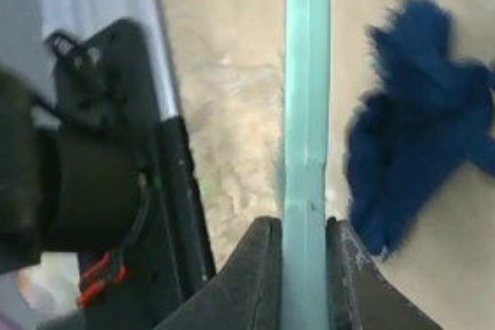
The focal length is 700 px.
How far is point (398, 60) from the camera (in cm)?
29.0
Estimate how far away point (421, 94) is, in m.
0.29
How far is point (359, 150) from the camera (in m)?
0.30
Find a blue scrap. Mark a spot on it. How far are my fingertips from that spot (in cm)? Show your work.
Where the fingertips would meet: pixel (306, 233), depth ≈ 14.9 cm
Blue scrap: pixel (418, 126), depth ≈ 28.9 cm
Forward = object depth − fingertip depth = 28.9 − 14.9 = 14.0 cm
Right of the fingertips ≈ 4.5 cm
Down from the fingertips ≈ -2.8 cm
Distance = √(forward² + right² + down²) = √(14.0² + 4.5² + (-2.8)²) = 15.0 cm
